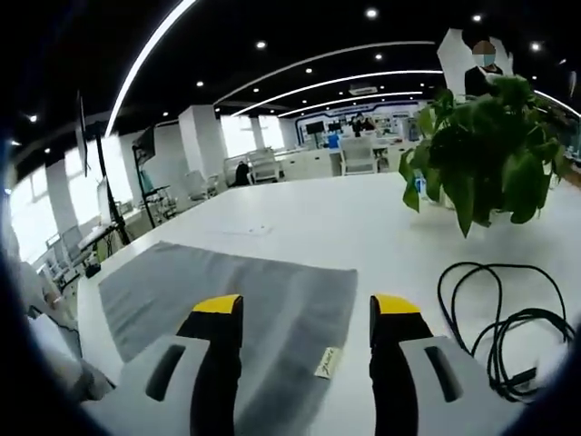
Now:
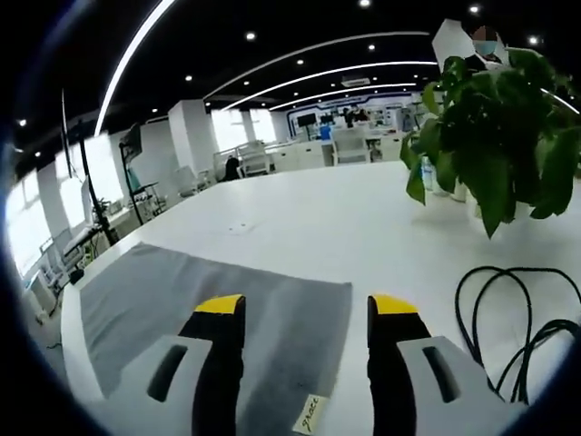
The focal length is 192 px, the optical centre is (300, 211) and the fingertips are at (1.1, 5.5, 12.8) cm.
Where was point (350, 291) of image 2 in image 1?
[355, 276]
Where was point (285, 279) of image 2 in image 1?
[302, 268]
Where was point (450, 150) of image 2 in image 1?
[438, 167]
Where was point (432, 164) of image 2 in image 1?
[424, 178]
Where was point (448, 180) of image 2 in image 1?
[435, 192]
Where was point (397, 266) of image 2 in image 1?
[392, 260]
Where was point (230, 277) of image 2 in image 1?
[255, 268]
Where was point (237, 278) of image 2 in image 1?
[261, 269]
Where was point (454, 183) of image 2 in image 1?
[438, 196]
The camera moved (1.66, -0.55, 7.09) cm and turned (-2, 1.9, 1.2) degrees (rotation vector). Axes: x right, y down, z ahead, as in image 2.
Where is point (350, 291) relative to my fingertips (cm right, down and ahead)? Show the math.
In image 1: (355, 276)
Lens distortion: too large to triangulate
Depth: about 21.2 cm
Right of the camera: about 6.0 cm
Down from the camera: about 9.8 cm
From the fingertips = (right, down, depth) - fingertips = (6.0, 9.8, 21.2) - (1.1, 5.5, 12.8) = (4.9, 4.3, 8.4) cm
Between the fingers? no
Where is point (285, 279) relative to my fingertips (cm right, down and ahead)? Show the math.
In image 1: (302, 268)
Lens distortion: small
Corrected for the turn = (302, 268) rotated by (2, -1.9, -1.2) degrees = (297, 261)
Shift in y = 261 - 279 = -18 px
Pixels from centre = 261 - 211 = 50 px
Depth = (focal length * move down - pixels from centre * move ahead) / shift = (192 * (-0.55) - 50 * 7.09) / (-18) = (-105.6 - 354.5) / (-18) = -460.1 / (-18) = 25.6 cm
Right of the camera: about -2.1 cm
Down from the camera: about 9.5 cm
From the fingertips = (right, down, depth) - fingertips = (-2.1, 9.5, 25.6) - (1.1, 5.5, 12.8) = (-3.2, 4.0, 12.8) cm
Between the fingers? no
